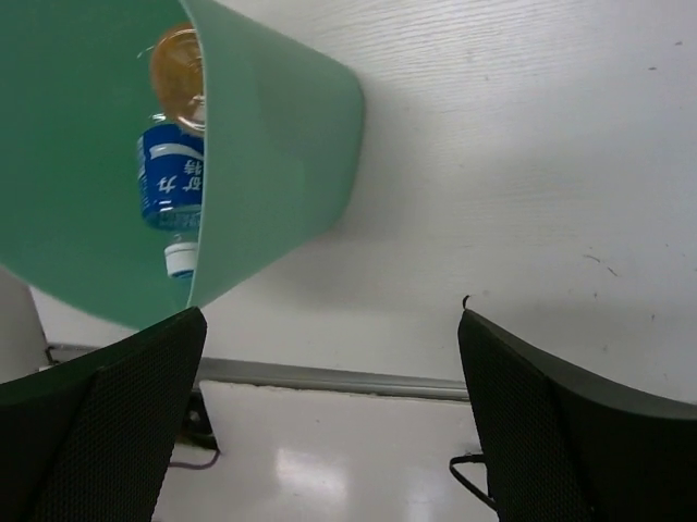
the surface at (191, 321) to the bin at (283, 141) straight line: 0.182 metres
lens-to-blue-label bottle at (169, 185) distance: 0.293 metres
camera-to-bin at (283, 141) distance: 0.287 metres
